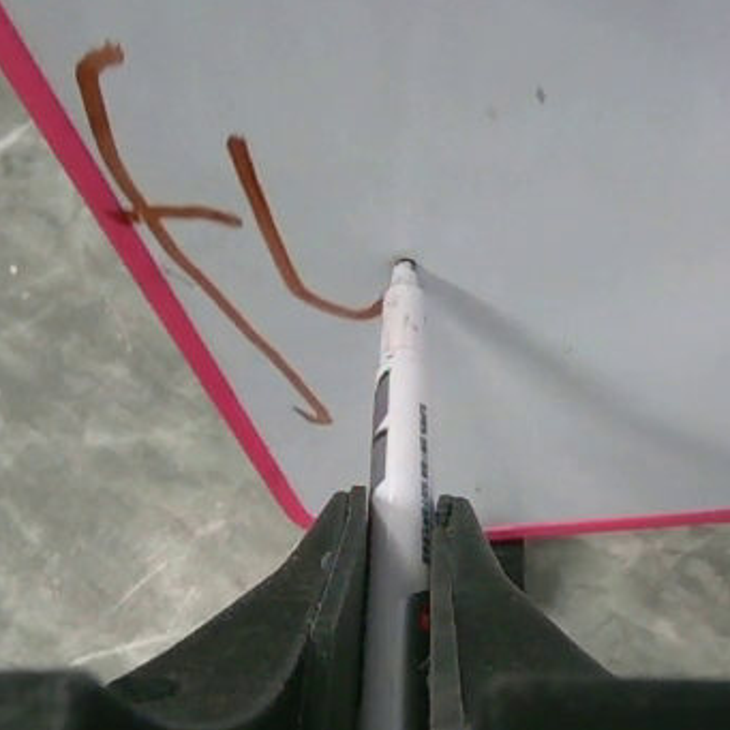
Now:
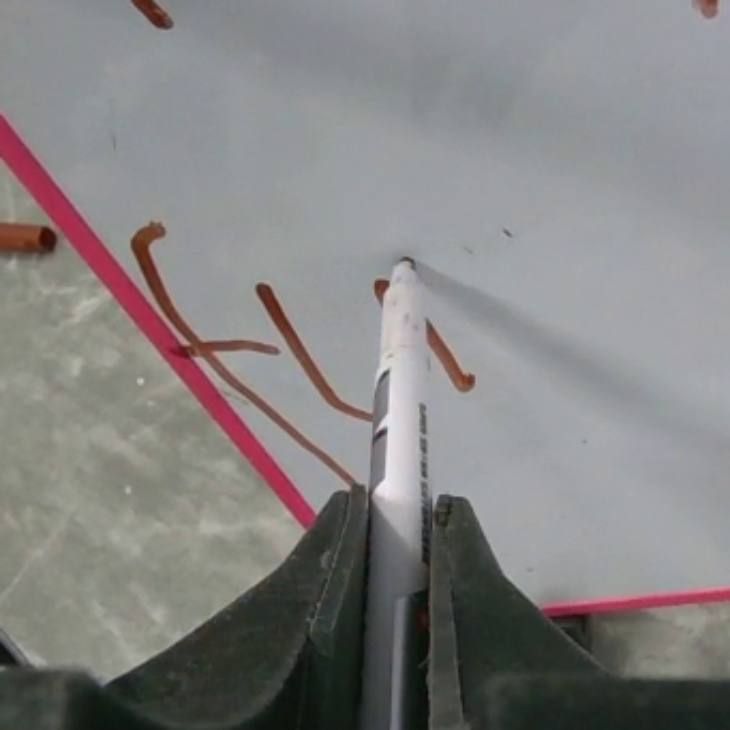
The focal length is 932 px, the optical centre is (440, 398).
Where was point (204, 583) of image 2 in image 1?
[89, 500]
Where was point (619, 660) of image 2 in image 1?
[551, 591]
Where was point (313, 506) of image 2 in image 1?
[247, 418]
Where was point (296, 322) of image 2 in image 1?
[269, 189]
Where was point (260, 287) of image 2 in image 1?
[232, 141]
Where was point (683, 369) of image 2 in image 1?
[694, 283]
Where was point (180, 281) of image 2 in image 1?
[131, 126]
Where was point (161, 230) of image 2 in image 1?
[118, 54]
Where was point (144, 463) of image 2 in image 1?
[17, 364]
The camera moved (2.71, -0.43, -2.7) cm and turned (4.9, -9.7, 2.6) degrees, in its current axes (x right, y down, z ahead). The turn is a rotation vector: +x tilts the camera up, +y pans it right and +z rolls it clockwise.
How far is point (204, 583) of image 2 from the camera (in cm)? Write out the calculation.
Match in image 1: (89, 500)
Lens distortion: small
Corrected for the turn = (89, 500) rotated by (-4.9, 9.7, -2.6) degrees = (263, 587)
Parallax in x = 263 − 204 = 59 px
Pixels from centre = 263 − 440 = -177 px
Depth = (focal length × move right − pixels from centre × move ahead) / parallax = (932 × 2.71 − (-177) × (-2.7)) / 59 = (2525.72 − 477.9) / 59 = 2047.82 / 59 = 34.7 cm
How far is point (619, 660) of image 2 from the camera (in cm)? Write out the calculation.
Match in image 1: (551, 591)
Lens distortion: small
Corrected for the turn = (551, 591) rotated by (-4.9, 9.7, -2.6) degrees = (732, 676)
Parallax in x = 732 − 619 = 113 px
Pixels from centre = 732 − 440 = 292 px
Depth = (focal length × move right − pixels from centre × move ahead) / parallax = (932 × 2.71 − 292 × (-2.7)) / 113 = (2525.72 − (-788.4)) / 113 = 3314.12 / 113 = 29.3 cm
